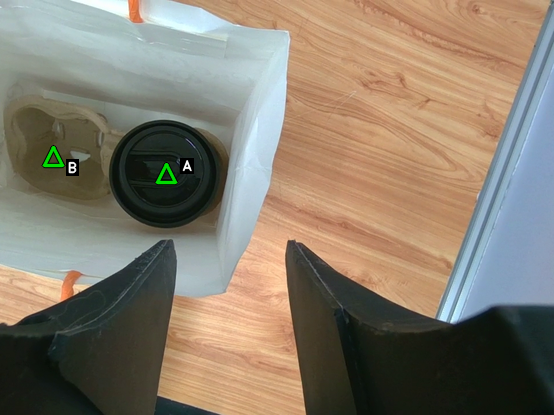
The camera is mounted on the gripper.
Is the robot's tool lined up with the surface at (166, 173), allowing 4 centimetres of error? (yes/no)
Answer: No
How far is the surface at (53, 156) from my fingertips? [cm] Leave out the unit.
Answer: 31.7
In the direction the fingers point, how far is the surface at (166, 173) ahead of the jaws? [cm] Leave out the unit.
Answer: 12.4
